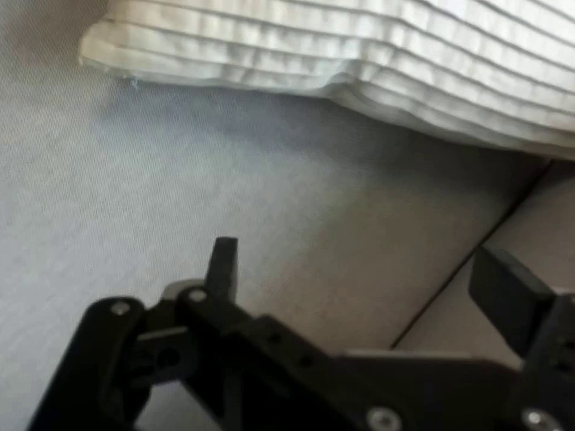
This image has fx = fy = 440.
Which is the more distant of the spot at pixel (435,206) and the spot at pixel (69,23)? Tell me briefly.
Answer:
The spot at pixel (435,206).
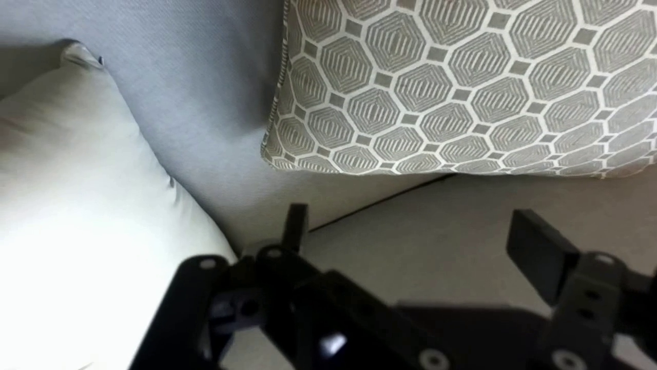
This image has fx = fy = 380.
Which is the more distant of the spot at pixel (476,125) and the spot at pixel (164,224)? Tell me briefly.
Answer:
The spot at pixel (164,224).
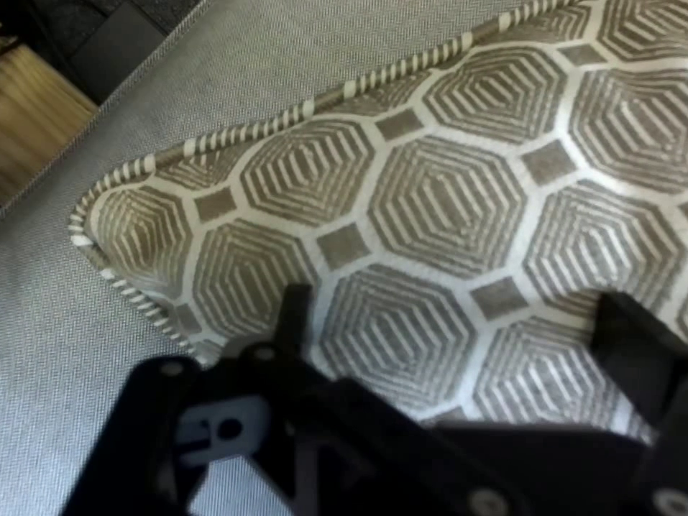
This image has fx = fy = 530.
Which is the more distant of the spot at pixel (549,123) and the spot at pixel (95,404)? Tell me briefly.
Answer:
The spot at pixel (95,404).
